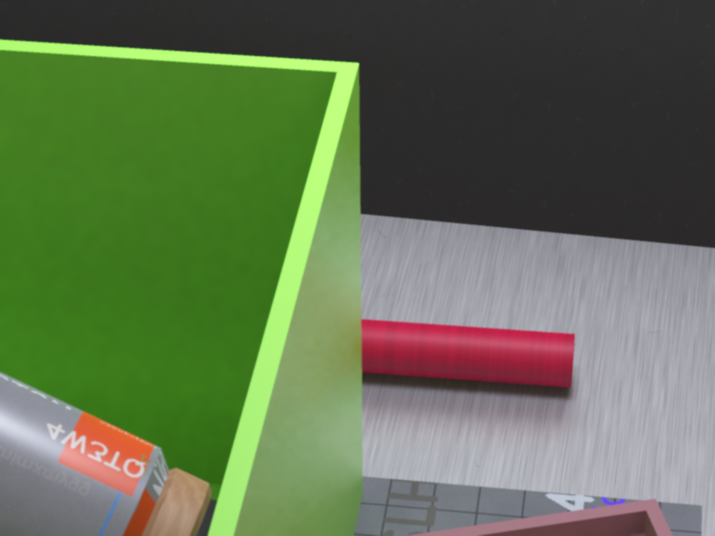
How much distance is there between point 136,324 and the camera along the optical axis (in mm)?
914

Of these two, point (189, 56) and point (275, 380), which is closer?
point (275, 380)

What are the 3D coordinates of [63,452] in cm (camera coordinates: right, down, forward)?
(-8.7, 5.4, 64.2)

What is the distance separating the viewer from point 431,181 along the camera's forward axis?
1284mm

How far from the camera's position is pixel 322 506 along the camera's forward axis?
2.704ft

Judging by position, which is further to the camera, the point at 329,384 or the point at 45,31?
the point at 45,31

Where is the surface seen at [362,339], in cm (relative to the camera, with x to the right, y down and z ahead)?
(0.2, 3.3, 101.2)

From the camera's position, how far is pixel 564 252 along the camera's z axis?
43.50 inches

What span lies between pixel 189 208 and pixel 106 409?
0.118 metres

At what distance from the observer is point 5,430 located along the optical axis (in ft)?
2.099

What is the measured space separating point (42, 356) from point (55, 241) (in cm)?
6.3

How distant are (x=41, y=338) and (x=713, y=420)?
1.015 feet

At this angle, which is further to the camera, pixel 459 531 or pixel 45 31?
pixel 45 31

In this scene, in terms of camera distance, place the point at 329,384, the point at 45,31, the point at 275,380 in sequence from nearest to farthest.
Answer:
the point at 275,380
the point at 329,384
the point at 45,31

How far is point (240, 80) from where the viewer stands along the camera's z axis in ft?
2.739

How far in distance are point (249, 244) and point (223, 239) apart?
11 millimetres

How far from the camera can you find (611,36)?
1.205 m

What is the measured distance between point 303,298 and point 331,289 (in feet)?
0.233

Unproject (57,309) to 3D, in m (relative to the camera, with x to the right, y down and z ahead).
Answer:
(-0.126, 0.017, 0.915)

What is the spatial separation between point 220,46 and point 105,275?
0.378 meters

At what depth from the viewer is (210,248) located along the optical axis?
885 millimetres

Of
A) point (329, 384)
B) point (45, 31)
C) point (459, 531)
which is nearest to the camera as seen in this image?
point (329, 384)

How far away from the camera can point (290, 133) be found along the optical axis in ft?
2.777
